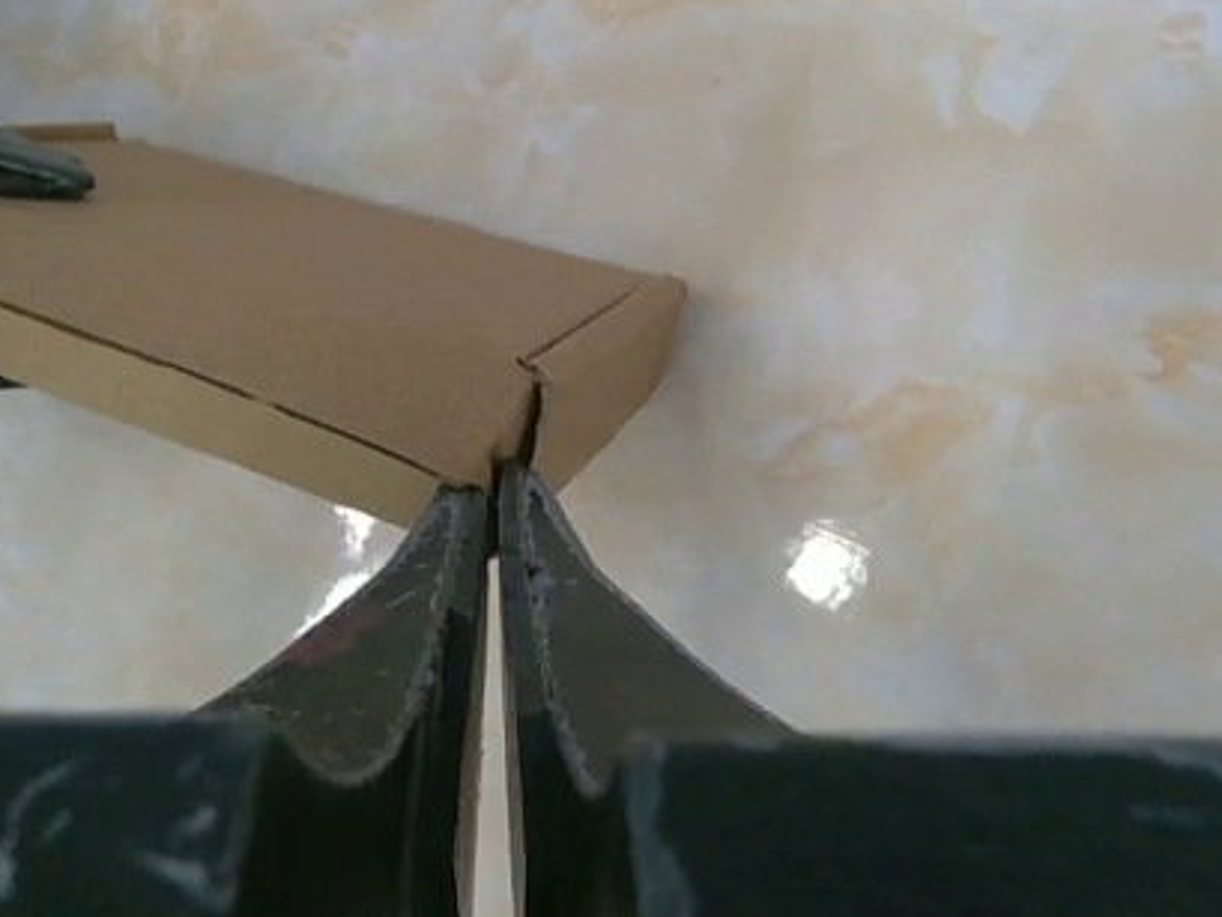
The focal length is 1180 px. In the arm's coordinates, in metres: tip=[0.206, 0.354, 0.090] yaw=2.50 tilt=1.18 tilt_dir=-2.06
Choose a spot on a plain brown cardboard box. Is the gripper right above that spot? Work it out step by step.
Plain brown cardboard box: at (360, 350)
Going straight down, the gripper lands at: (640, 555)
Gap right in the image ≈ -0.019 m
Gap up in the image ≈ 0.020 m
Image right, in the arm's axes = (cos(yaw), sin(yaw)) = (cos(2.50), sin(2.50)) = (-0.801, 0.598)
Image up, in the arm's axes = (-sin(yaw), cos(yaw)) = (-0.598, -0.801)
Move = gap right × image right + gap up × image up = -0.019 × (-0.801, 0.598) + 0.020 × (-0.598, -0.801) = (0.003, -0.027) m
Target = tip + move = (0.206, 0.354) + (0.003, -0.027) = (0.209, 0.327) m
Distance to move = √(0.003² + (-0.027)²) = 0.027 m
Lined up (within 0.02 m)? 0.027 ≥ 0.02, so no
